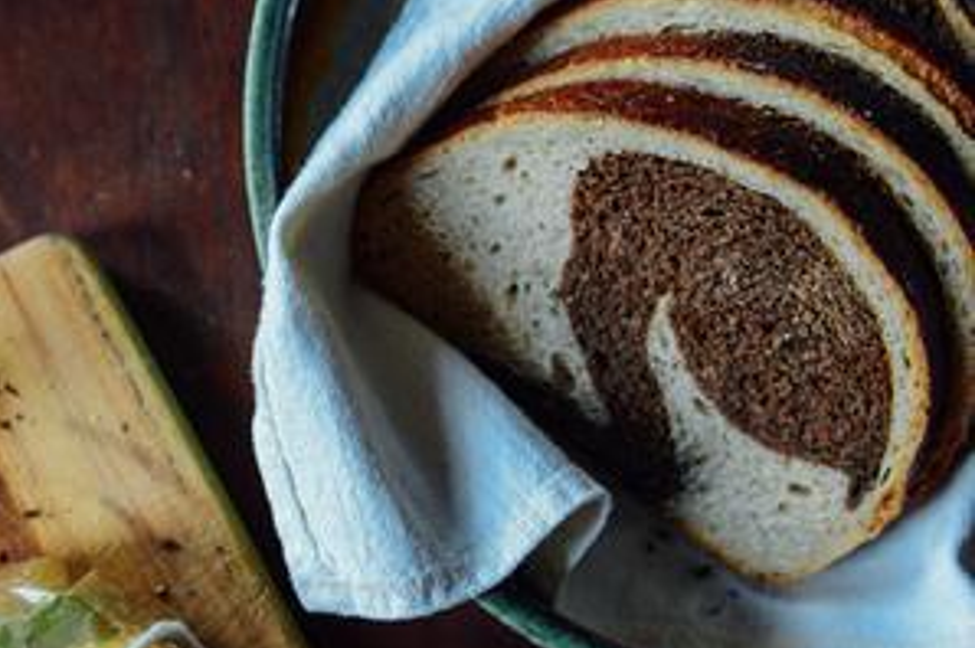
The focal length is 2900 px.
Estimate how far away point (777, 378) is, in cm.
53.6
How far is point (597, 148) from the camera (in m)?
0.524
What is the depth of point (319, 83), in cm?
55.9
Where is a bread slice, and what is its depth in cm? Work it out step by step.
Pixel: (682, 306)
Endpoints: (420, 148), (917, 456)
Size in the image = √((917 - 420)² + (456 - 148)²) = 585 px
Actual size ≈ 10.8 cm
Depth = focal length · actual size / size in the image = 2900 · 10.8 / 585 = 53.5 cm
